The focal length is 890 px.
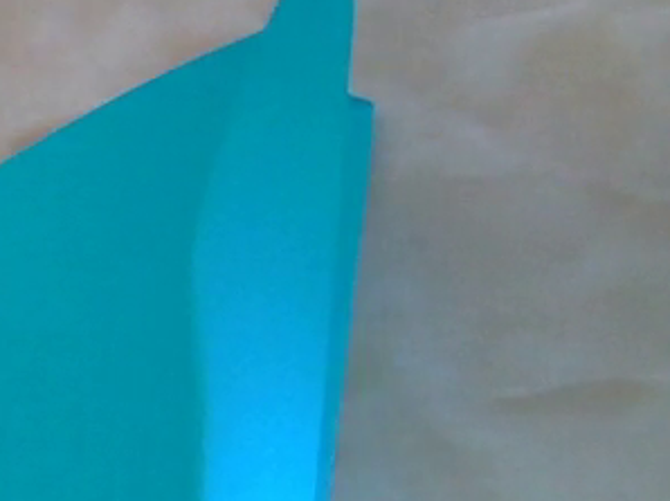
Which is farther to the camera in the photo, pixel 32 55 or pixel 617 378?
pixel 32 55

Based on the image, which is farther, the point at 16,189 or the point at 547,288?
the point at 16,189

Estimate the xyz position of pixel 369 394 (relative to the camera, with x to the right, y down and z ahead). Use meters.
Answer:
(0.006, 0.025, 0.158)

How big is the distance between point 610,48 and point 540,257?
0.122 ft

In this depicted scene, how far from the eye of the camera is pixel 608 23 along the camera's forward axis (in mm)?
160

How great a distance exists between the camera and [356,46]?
0.17m

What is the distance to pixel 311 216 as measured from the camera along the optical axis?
0.16 m

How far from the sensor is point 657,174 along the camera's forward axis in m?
0.15

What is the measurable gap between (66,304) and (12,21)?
2.71 inches

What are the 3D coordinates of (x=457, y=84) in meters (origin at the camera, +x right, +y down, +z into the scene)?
(0.021, -0.029, 0.164)

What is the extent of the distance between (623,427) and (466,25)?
74 millimetres

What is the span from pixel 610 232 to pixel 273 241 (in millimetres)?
55

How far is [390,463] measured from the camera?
155 millimetres

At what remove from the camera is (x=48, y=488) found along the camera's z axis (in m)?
0.16

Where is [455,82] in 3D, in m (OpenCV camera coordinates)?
(0.021, -0.030, 0.164)

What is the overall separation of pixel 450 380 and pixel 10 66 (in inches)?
4.53

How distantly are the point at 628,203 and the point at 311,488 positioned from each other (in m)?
0.07

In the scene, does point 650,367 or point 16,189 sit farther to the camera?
point 16,189

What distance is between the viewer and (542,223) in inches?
6.16

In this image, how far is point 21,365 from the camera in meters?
0.17

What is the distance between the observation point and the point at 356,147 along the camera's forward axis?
16.6cm
